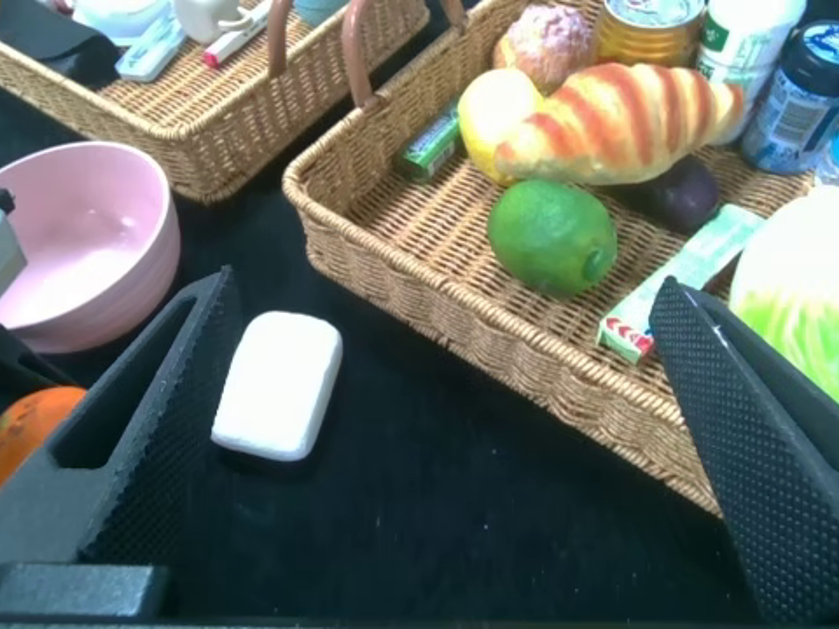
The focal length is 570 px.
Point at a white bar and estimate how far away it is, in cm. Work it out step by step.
Position in the image: (277, 385)
Opposite edges: (258, 456), (300, 314)
Size in the image = √((300 - 258)² + (456 - 314)²) = 148 px
Physical size ≈ 8.8 cm
Distance = focal length × physical size / size in the image = 570 × 8.8 / 148 = 33.9 cm
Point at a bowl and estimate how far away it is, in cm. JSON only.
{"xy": [84, 236], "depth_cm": 40.1}
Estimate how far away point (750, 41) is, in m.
0.343
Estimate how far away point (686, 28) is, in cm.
35.0
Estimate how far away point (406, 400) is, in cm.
33.6
